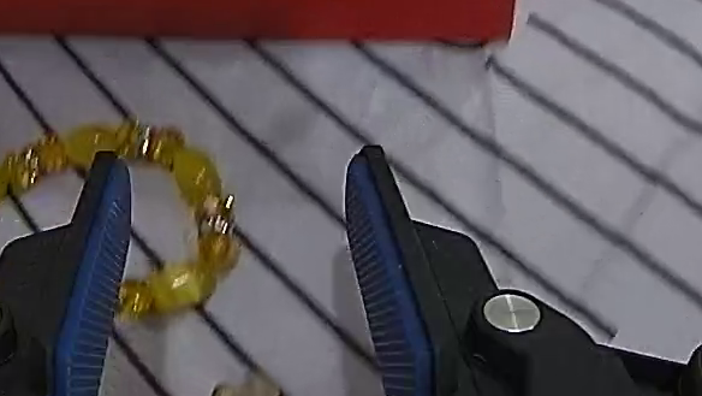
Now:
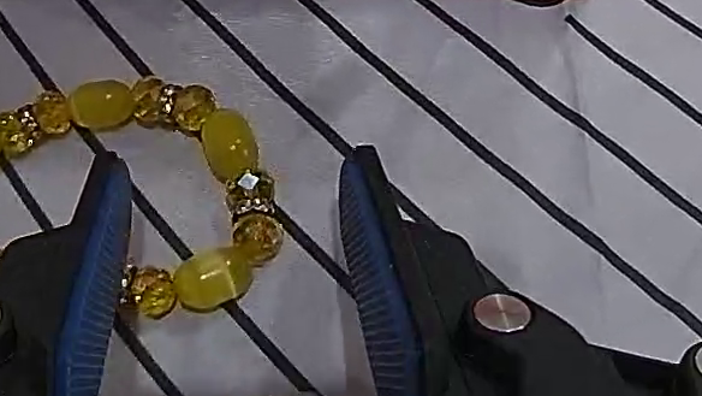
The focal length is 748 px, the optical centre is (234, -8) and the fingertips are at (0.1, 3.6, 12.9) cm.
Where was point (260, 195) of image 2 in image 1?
[221, 217]
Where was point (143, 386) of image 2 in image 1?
[127, 376]
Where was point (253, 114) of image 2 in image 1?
[216, 151]
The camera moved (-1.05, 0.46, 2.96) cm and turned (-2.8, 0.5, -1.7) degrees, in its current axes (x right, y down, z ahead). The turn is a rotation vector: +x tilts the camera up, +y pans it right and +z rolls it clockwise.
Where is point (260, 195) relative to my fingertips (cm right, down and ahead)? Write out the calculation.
Match in image 1: (221, 217)
Lens distortion: small
Without the rotation = (221, 217) rotated by (2.8, -0.5, 1.7) degrees = (209, 177)
Disparity in x = 209 - 260 = -51 px
Pixels from centre = 209 - 234 = -25 px
Depth = (focal length * move right - pixels from centre * move ahead) / disparity = (748 * (-1.05) - (-25) * 2.96) / (-51) = (-785.4 - (-74)) / (-51) = -711.4 / (-51) = 13.9 cm
Right of the camera = (x - centre x) * depth / focal length = (260 - 234) * 13.9 / 748 = 0.5 cm
Down from the camera = (y - centre y) * depth / focal length = (195 - (-8)) * 13.9 / 748 = 3.8 cm
Offset = (right, down, depth) - fingertips = (0.5, 3.8, 13.9) - (0.1, 3.6, 12.9) = (0.4, 0.2, 1.0) cm
If I closed now, would that point be between the fingertips? maybe
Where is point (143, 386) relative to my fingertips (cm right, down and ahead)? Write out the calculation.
Match in image 1: (127, 376)
Lens distortion: significant, but it mostly cancels in the depth
Without the rotation = (127, 376) rotated by (2.8, -0.5, 1.7) degrees = (112, 328)
Disparity in y = 328 - 386 = -58 px
Pixels from centre = 328 - (-8) = 336 px
Depth = (focal length * move down - pixels from centre * move ahead) / disparity = (748 * 0.46 - 336 * 2.96) / (-58) = (344.08 - 994.56) / (-58) = -650.48 / (-58) = 11.2 cm
Right of the camera ~ -1.5 cm
Down from the camera ~ 6.6 cm
Offset = (right, down, depth) - fingertips = (-1.5, 6.6, 11.2) - (0.1, 3.6, 12.9) = (-1.6, 3.0, -1.7) cm
If I closed now, would that point be between the fingertips? no
